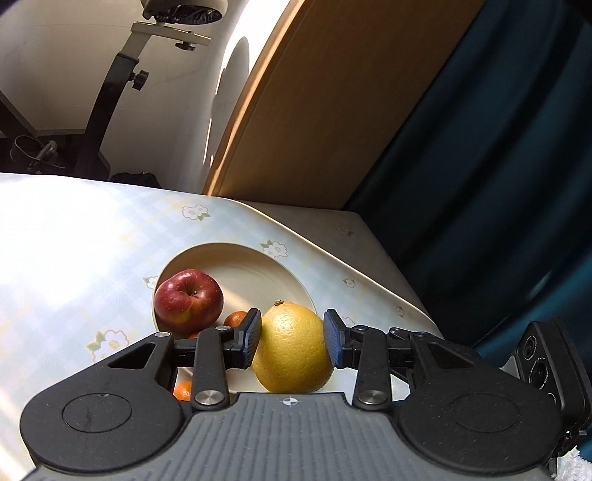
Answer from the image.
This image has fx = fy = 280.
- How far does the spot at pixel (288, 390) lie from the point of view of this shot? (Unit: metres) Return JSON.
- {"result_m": 0.136}
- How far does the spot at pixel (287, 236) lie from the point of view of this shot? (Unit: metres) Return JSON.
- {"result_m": 0.457}
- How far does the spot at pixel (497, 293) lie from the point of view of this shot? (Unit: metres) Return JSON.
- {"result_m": 0.448}
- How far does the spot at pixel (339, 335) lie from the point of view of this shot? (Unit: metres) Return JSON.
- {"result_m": 0.111}
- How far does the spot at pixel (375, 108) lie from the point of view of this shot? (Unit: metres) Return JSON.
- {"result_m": 0.452}
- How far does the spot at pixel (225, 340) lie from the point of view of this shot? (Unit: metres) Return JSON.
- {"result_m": 0.101}
